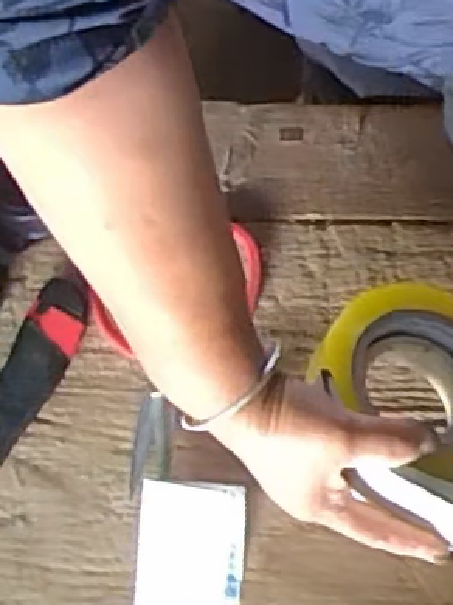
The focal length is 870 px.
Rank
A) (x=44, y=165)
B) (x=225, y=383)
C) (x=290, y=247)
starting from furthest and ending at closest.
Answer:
1. (x=290, y=247)
2. (x=225, y=383)
3. (x=44, y=165)

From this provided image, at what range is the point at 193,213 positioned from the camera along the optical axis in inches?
15.86

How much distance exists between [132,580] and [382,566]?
0.523 ft

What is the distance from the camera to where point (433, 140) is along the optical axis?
0.62 m

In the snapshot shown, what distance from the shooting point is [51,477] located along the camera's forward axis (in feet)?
1.82

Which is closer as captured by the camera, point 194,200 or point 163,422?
point 194,200

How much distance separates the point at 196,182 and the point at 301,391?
120 millimetres

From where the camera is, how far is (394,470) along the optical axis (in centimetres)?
44.5

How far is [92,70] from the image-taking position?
1.172 feet

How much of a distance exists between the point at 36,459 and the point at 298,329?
19.2cm

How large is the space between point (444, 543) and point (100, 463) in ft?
0.73

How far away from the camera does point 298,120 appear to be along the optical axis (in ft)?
2.04

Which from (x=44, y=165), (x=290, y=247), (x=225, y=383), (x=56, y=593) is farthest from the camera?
(x=290, y=247)

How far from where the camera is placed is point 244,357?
1.401 feet

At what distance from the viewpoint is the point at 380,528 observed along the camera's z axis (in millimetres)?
466

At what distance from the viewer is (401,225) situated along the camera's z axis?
0.60m

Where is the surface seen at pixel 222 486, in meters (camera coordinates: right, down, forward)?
(-0.002, 0.117, 0.548)

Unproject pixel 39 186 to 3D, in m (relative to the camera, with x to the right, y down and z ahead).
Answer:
(-0.083, -0.051, 0.394)

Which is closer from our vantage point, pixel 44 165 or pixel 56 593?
pixel 44 165

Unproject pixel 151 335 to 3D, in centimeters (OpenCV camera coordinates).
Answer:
(-3.6, 1.6, 42.3)

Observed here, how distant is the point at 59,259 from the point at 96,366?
0.08 meters

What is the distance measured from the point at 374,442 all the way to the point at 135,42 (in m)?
0.22

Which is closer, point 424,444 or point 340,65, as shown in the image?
point 424,444
